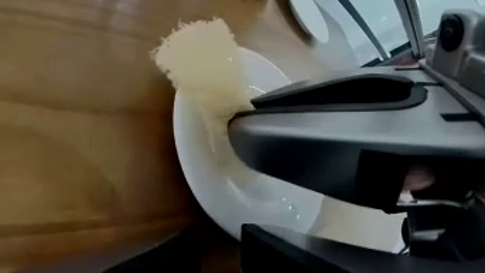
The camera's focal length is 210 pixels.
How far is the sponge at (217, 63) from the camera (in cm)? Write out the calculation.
Real size ≈ 3.7 cm
Edge pixels: (180, 94), (239, 46)
Size in the image = √((239 - 180)² + (94 - 46)²) = 76 px
Distance = focal length · real size / size in the image = 210 · 3.7 / 76 = 10.2 cm
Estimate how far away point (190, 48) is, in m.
0.093
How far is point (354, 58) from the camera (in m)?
0.530
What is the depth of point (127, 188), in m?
0.096
